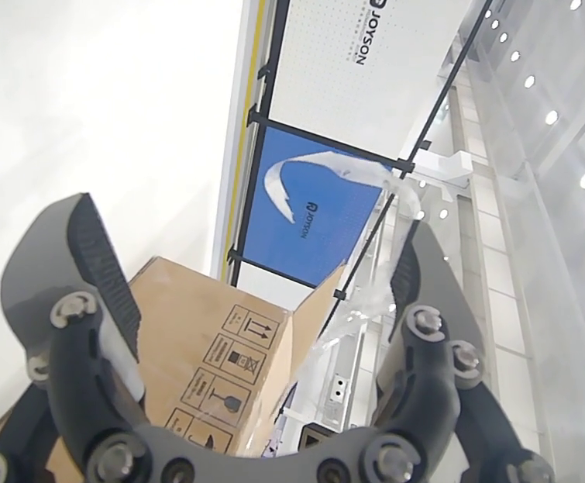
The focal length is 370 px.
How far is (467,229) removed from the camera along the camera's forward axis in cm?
704.0

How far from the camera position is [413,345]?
8.9 cm

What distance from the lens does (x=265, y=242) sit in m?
3.340

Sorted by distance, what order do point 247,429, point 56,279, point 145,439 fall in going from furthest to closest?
1. point 247,429
2. point 56,279
3. point 145,439

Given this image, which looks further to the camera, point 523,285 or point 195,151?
point 523,285

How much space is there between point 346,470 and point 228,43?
40.9 centimetres

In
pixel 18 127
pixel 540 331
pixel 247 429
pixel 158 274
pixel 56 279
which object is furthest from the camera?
pixel 540 331

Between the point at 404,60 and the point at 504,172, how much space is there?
584.4cm

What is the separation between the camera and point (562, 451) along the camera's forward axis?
5224 mm

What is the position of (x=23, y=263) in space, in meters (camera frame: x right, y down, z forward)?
(-0.067, 0.006, 0.085)

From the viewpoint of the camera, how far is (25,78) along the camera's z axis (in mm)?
163

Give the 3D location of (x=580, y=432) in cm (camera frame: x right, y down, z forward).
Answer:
(375.5, 251.0, 506.9)

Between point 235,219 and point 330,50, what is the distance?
1.566 m

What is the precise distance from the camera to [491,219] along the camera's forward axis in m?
6.819

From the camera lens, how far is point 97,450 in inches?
2.38

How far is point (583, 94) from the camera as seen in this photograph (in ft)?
18.761

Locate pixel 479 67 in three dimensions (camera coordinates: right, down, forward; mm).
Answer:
(4028, -3746, 8030)

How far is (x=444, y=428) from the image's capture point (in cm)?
7.5

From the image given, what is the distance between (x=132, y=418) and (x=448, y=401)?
0.063 m

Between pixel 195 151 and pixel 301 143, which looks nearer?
pixel 195 151

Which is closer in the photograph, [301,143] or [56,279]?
[56,279]

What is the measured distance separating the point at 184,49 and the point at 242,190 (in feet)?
9.093

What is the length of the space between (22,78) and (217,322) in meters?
0.237
